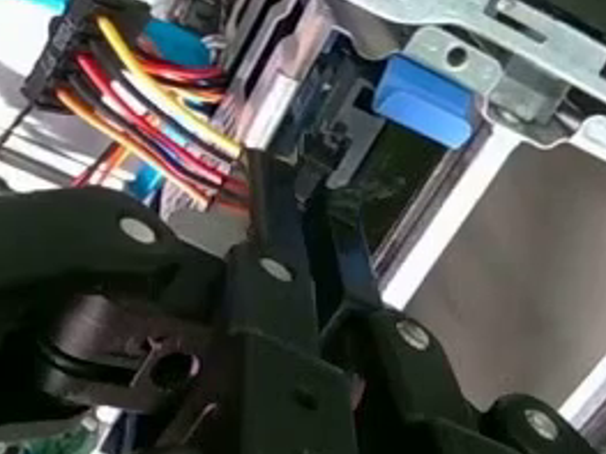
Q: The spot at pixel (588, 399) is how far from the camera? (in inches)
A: Roughly 7.2 inches.
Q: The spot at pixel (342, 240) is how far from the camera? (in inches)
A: Roughly 5.8 inches.
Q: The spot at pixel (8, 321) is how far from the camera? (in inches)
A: Roughly 3.7 inches.
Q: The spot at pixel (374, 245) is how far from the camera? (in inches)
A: Roughly 7.0 inches.
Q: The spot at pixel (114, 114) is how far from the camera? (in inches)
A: Roughly 6.4 inches.
